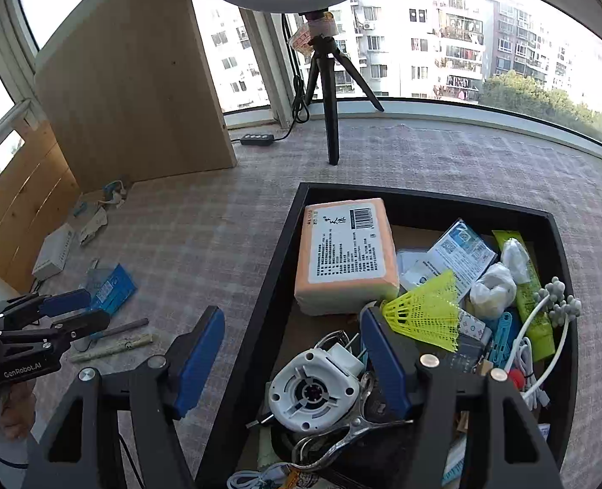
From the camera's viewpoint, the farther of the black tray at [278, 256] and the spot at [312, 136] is the spot at [312, 136].
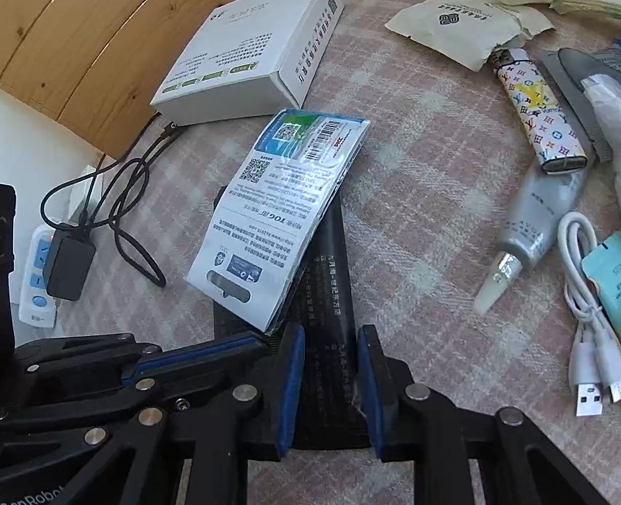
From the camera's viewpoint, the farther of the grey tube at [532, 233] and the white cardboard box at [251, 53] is the white cardboard box.
